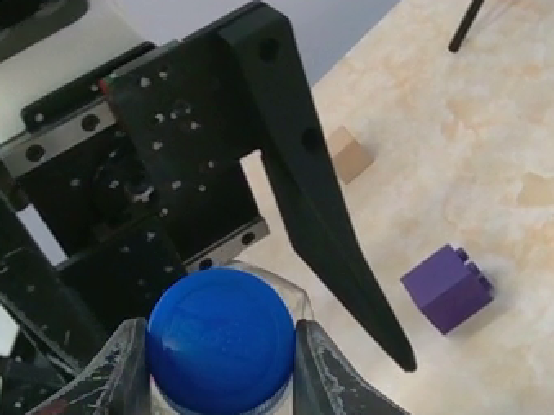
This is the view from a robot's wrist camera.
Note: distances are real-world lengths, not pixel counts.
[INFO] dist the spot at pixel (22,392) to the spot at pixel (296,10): 49.4 centimetres
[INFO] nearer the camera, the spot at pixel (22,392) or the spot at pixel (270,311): the spot at pixel (270,311)
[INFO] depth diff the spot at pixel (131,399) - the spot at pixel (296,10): -66.1 centimetres
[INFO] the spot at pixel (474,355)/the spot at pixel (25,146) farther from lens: the spot at pixel (474,355)
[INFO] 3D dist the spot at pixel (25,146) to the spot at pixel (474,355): 30.2 centimetres
